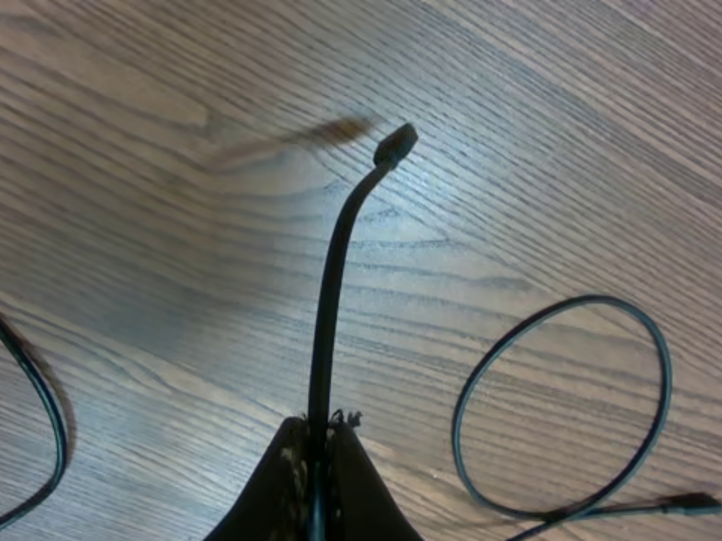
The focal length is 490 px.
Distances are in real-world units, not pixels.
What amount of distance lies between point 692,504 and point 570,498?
3.32 inches

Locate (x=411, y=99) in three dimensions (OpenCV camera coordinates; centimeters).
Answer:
(2.4, -8.2, 23.7)

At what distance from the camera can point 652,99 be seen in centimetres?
25.8

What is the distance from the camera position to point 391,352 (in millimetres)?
265

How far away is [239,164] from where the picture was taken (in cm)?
22.9

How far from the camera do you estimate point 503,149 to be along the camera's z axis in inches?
9.87

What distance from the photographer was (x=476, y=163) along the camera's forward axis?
0.819 feet

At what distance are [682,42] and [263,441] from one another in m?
0.297

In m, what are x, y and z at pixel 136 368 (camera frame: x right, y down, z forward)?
(-0.116, 0.051, 0.243)

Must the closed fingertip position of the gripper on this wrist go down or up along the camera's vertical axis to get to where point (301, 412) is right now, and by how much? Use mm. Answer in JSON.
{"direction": "down", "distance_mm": 43}

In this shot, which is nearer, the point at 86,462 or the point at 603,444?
the point at 86,462

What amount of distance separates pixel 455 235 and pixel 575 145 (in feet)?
0.250

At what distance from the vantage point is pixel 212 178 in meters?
0.229

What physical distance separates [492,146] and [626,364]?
5.99 inches

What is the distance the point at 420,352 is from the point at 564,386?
9.0cm

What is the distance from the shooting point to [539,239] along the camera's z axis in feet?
0.870

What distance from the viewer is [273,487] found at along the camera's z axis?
65mm

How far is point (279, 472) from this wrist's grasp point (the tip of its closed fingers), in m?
0.026

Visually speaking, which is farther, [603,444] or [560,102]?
[603,444]

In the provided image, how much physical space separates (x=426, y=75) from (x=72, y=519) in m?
0.300

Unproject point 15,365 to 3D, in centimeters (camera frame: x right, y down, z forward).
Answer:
(-17.4, 4.8, 23.2)

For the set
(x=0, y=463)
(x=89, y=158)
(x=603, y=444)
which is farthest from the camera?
(x=603, y=444)

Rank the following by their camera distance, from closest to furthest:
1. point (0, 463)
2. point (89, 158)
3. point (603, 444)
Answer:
point (89, 158), point (0, 463), point (603, 444)

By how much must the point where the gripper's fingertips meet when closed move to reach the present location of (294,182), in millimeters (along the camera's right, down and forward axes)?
(-24, -77, 141)

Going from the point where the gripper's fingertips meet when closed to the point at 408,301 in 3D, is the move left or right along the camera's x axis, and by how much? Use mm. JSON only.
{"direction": "right", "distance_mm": 33}

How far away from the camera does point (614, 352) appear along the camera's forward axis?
29.0 centimetres

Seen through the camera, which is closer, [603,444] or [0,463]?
[0,463]
